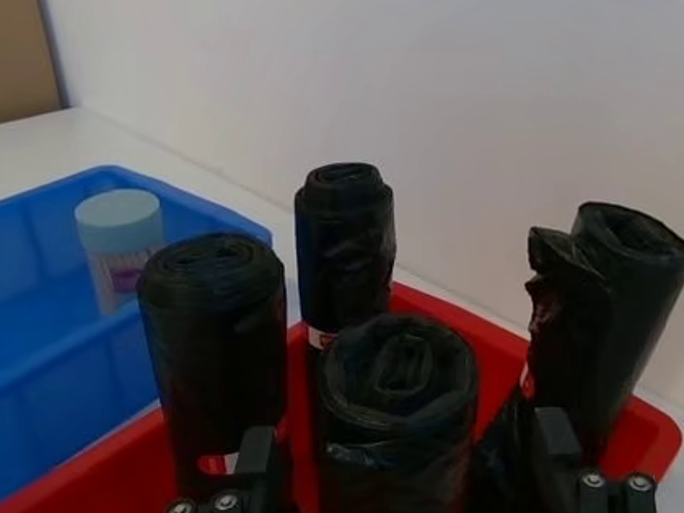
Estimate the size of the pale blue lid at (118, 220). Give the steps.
True size ≈ 4.8 cm
Edges: (76, 226), (160, 216)
Size in pixels = sqrt((160 - 76)^2 + (226 - 216)^2) = 85 px
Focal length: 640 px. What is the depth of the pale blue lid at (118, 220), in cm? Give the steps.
Depth = focal length * true size / size in pixels = 640 * 4.8 / 85 = 36.1 cm
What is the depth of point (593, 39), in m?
0.335
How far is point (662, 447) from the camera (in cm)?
26.4
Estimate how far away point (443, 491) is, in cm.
16.2
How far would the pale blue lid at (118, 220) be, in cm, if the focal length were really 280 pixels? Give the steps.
Depth = focal length * true size / size in pixels = 280 * 4.8 / 85 = 15.8 cm
